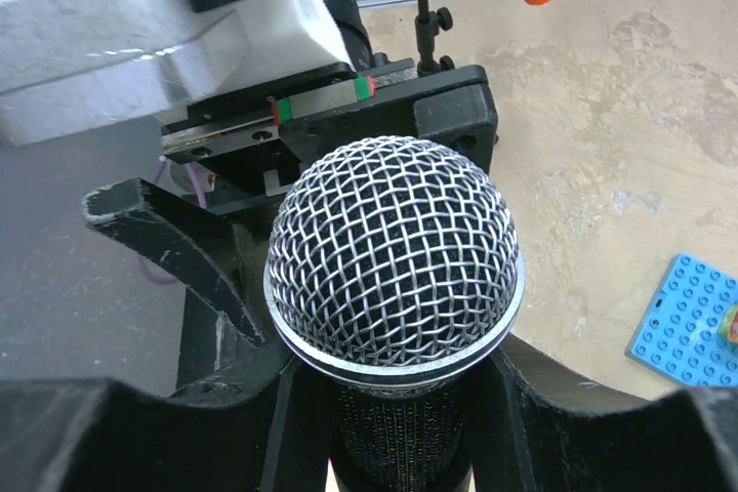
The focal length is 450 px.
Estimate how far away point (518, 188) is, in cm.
54.6
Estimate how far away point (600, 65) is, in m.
0.589
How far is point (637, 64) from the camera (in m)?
0.584
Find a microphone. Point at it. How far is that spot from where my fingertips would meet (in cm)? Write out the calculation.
Where the fingertips would meet: at (398, 331), depth: about 14.8 cm
Microphone: at (394, 277), depth: about 7.9 cm
Ahead = object depth - fingertip depth = 7.9 - 14.8 = -6.9 cm
Right of the fingertips: about 0.0 cm
Down from the fingertips: about -2.2 cm
Straight-line distance = sqrt(ahead^2 + right^2 + down^2) = sqrt((-6.9)^2 + 0.0^2 + (-2.2)^2) = 7.2 cm
